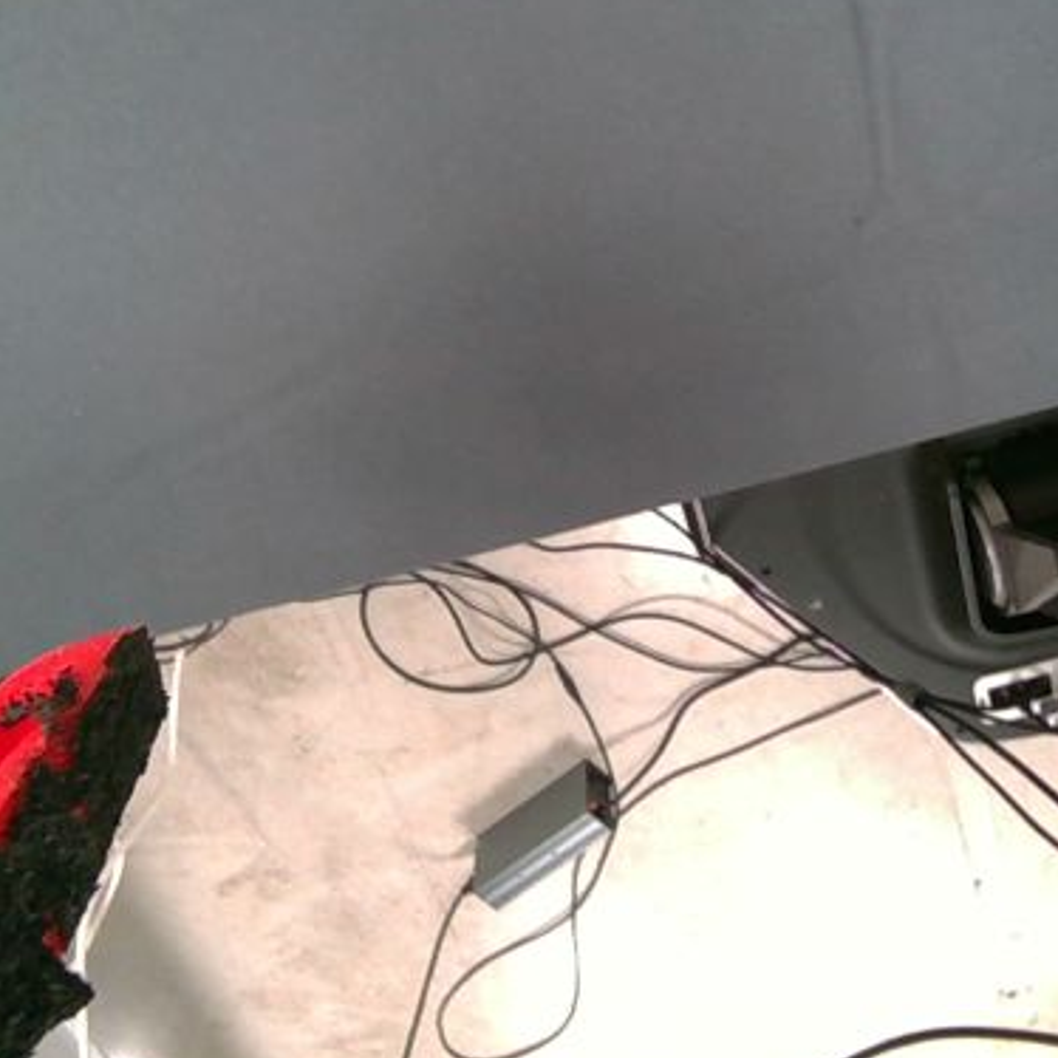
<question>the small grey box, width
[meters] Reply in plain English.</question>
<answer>The true width of the small grey box is 0.11 m.</answer>
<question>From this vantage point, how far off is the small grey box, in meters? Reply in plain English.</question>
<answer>From where the picture was taken, the small grey box is about 1.61 m away.</answer>
